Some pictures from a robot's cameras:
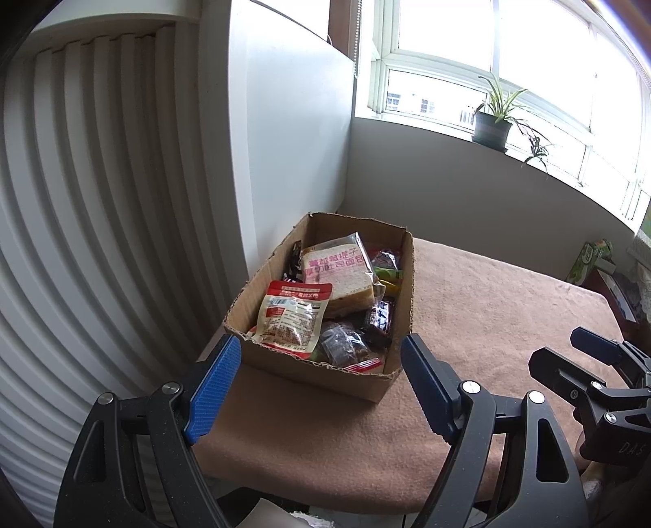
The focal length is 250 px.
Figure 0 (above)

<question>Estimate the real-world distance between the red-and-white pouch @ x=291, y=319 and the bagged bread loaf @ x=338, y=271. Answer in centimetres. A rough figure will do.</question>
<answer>About 9 centimetres.</answer>
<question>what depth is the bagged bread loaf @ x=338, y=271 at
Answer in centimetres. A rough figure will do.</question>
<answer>About 30 centimetres.</answer>
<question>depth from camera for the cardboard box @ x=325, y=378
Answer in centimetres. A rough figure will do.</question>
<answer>About 20 centimetres.</answer>
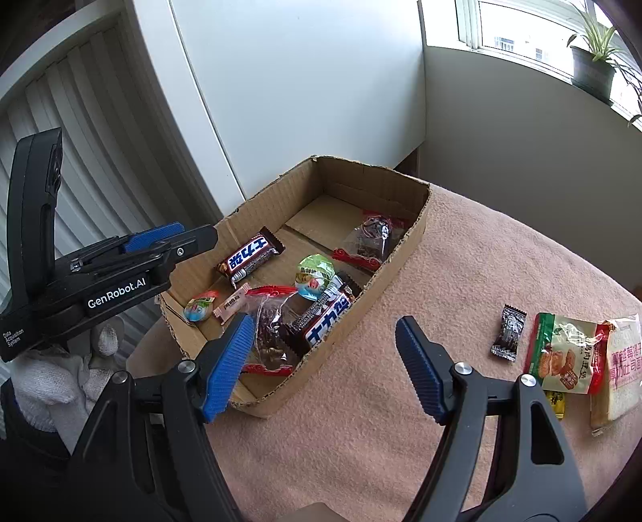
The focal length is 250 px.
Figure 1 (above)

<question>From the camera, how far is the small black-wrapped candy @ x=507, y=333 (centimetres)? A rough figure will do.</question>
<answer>About 17 centimetres.</answer>
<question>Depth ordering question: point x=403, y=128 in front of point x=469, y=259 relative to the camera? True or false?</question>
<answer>False.</answer>
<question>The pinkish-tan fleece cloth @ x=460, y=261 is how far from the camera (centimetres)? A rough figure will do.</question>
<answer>About 23 centimetres.</answer>
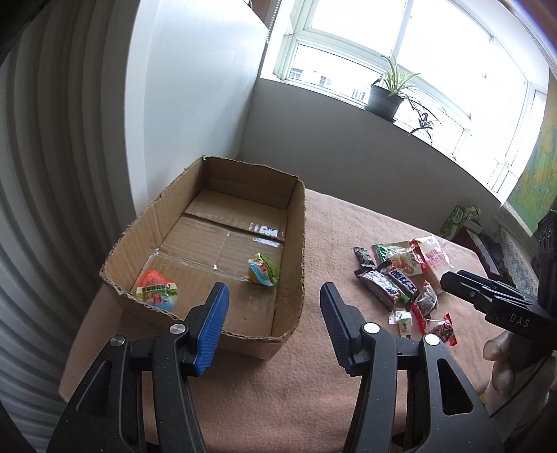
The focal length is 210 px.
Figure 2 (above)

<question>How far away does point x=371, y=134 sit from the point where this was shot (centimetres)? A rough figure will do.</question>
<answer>About 72 centimetres.</answer>
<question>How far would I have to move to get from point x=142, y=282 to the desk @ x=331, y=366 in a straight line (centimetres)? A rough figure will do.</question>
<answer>About 21 centimetres.</answer>
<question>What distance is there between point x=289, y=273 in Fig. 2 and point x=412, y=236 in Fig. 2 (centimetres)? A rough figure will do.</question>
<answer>About 36 centimetres.</answer>
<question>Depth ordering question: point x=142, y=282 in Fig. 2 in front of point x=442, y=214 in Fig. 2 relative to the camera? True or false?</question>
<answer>True.</answer>
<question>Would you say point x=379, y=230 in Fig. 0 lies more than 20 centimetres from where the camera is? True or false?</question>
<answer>True.</answer>
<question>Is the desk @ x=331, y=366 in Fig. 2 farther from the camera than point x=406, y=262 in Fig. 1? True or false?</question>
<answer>False.</answer>
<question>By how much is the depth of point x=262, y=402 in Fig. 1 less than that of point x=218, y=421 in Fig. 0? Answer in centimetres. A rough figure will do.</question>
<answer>7 centimetres.</answer>
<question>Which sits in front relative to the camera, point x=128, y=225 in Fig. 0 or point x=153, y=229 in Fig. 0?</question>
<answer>Point x=128, y=225 in Fig. 0.</answer>
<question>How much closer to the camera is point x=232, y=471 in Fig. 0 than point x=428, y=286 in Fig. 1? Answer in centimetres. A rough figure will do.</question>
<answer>7 centimetres.</answer>
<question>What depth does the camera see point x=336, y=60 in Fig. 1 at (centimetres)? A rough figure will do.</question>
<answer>About 31 centimetres.</answer>
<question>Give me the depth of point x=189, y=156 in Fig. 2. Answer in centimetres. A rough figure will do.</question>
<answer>About 37 centimetres.</answer>
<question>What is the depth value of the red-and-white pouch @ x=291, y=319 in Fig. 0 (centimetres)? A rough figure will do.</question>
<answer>About 25 centimetres.</answer>
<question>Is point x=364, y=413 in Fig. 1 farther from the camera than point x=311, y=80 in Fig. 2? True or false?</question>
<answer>False.</answer>
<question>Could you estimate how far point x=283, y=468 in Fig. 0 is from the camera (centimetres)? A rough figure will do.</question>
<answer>About 16 centimetres.</answer>
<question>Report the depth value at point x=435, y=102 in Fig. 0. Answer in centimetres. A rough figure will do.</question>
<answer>About 117 centimetres.</answer>
